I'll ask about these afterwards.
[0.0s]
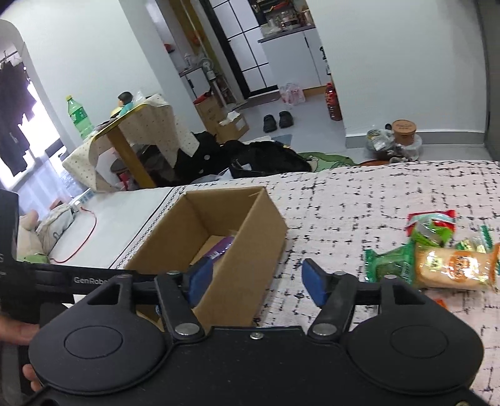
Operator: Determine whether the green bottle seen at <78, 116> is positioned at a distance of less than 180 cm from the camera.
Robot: yes
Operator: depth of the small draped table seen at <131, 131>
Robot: approx. 123.1 cm
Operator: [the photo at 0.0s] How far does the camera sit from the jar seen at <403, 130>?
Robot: approx. 95.4 cm
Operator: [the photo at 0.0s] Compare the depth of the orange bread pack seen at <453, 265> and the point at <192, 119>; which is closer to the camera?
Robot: the orange bread pack seen at <453, 265>
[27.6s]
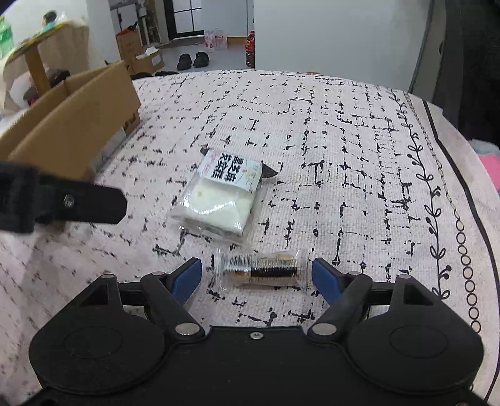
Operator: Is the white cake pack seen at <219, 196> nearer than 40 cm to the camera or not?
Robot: yes
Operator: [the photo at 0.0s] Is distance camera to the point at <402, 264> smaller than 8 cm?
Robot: no
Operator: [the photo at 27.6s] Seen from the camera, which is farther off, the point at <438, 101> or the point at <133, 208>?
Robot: the point at <438, 101>
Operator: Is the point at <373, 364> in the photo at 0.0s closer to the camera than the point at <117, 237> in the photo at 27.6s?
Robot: yes
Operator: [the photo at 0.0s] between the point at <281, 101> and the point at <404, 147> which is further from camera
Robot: the point at <281, 101>
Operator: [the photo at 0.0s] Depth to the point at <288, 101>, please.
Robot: approx. 222.8 cm
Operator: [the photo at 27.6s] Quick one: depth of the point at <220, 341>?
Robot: approx. 5.2 cm
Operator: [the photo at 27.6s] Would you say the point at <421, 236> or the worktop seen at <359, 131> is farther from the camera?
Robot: the worktop seen at <359, 131>
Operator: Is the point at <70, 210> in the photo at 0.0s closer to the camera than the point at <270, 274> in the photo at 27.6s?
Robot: no
